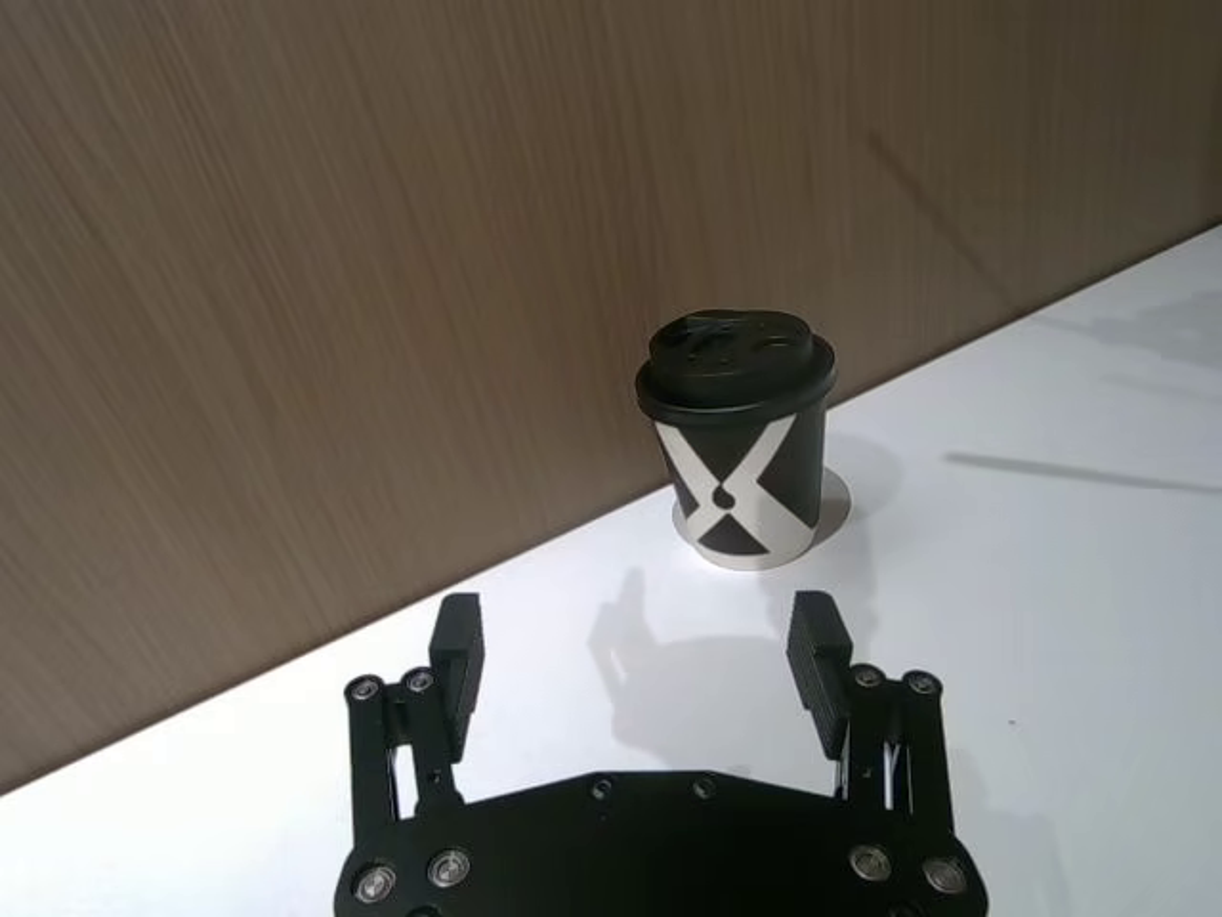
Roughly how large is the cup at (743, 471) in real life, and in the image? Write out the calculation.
True size ≈ 12.2 cm
Edge pixels: (730, 310), (751, 569)
Size in pixels = √((751 - 730)² + (569 - 310)²) = 260 px
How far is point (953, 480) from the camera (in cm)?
38.7
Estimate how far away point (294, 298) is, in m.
0.318
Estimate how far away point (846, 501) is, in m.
0.391
